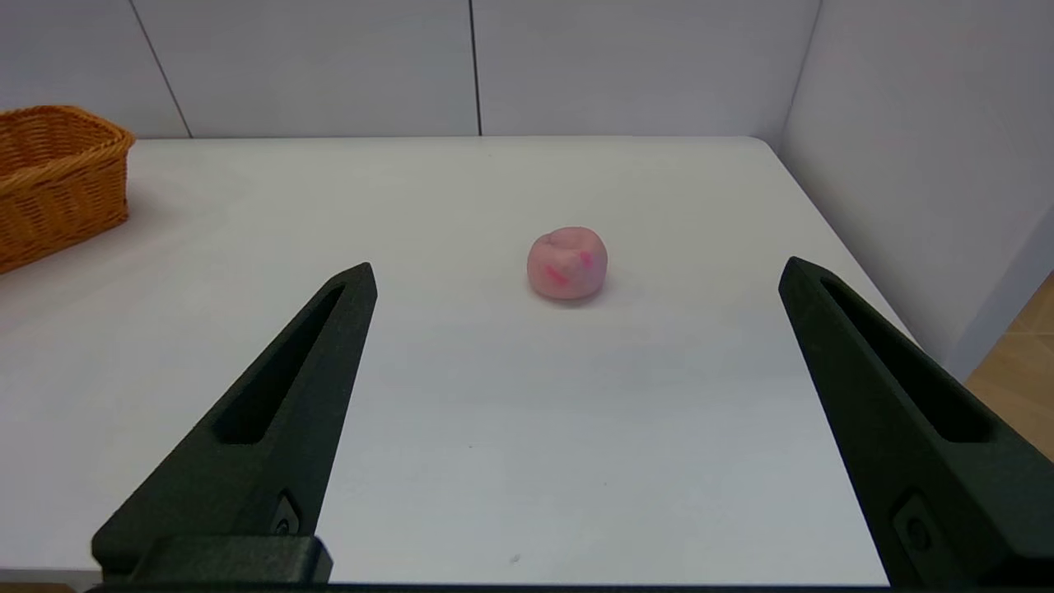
Is the peach located at <567, 261>'s width under 3.8 centimetres?
Answer:
No
